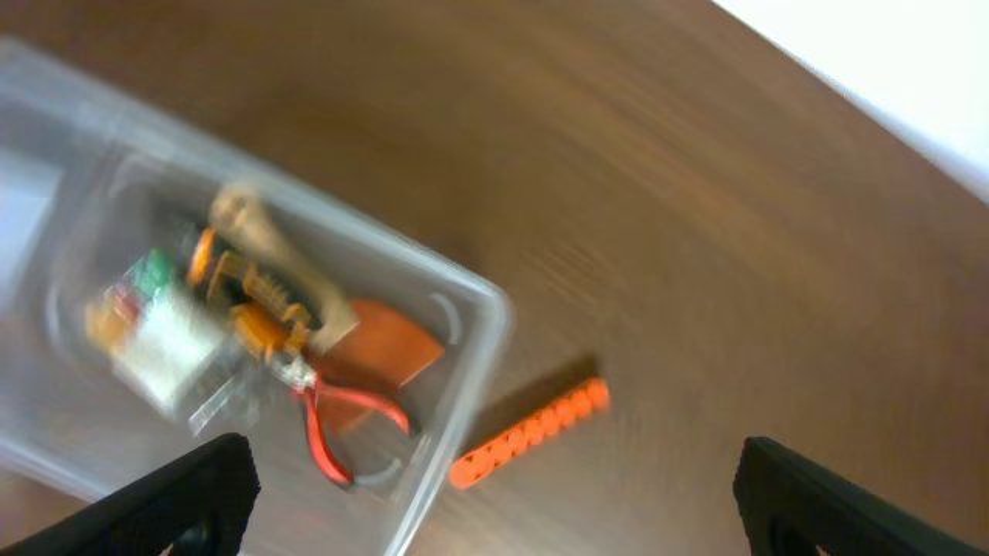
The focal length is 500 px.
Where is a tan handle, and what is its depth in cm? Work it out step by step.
Pixel: (238, 215)
Edge pixels: (223, 190), (341, 337)
Size in pixels = √((341 - 223)² + (337 - 190)²) = 189 px
Real size ≈ 14.1 cm
Depth = focal length · real size / size in pixels = 500 · 14.1 / 189 = 37.3 cm
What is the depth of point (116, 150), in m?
0.370
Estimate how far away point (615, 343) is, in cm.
36.4
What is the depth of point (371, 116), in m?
0.372
